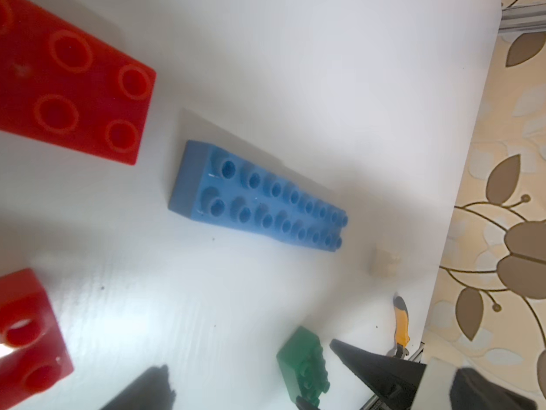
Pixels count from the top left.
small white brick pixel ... (385, 262)
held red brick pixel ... no held red brick visible
